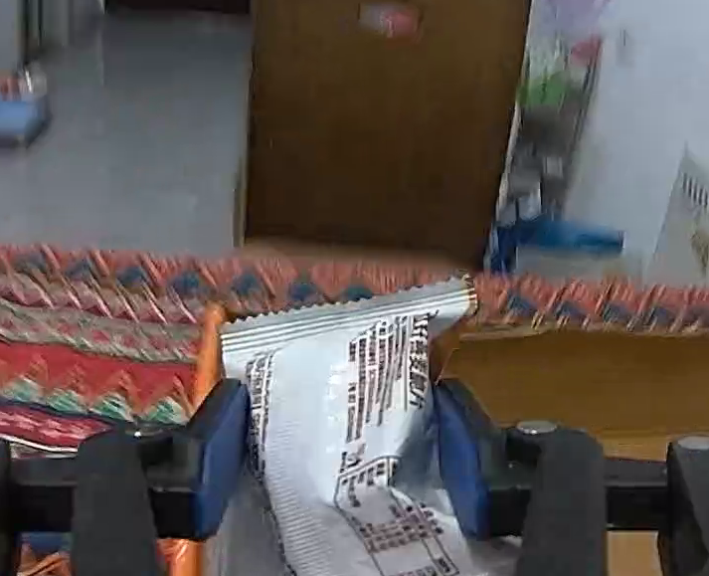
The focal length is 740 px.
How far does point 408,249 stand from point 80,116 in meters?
2.07

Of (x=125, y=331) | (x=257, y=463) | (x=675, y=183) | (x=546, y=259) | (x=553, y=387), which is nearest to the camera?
(x=257, y=463)

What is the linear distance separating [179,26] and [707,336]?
4261mm

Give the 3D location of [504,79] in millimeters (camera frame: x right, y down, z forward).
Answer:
(213, -292, 1006)

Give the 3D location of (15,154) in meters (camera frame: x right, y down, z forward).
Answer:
(-1.166, -0.439, 2.341)

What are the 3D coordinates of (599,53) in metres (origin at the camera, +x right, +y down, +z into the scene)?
(0.642, -0.601, 1.798)

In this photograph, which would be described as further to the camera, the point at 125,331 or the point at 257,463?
the point at 125,331

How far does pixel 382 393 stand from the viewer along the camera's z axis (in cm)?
14.5

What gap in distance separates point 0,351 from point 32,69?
3110 millimetres

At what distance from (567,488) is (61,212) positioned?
2.16m

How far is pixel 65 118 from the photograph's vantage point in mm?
2691

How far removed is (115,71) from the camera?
3.27m

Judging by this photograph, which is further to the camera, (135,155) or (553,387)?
(135,155)

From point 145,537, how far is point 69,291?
0.38 meters

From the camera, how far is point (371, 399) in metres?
0.14

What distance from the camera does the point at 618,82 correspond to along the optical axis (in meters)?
1.70

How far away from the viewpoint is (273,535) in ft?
0.42

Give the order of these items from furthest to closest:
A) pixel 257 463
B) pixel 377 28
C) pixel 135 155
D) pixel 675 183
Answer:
pixel 135 155
pixel 675 183
pixel 377 28
pixel 257 463

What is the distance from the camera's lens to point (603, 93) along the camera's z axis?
1776 millimetres

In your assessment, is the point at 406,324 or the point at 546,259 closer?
the point at 406,324

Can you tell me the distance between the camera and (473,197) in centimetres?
107.5

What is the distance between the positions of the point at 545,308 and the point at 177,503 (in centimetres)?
41.4

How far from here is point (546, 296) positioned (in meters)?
0.50
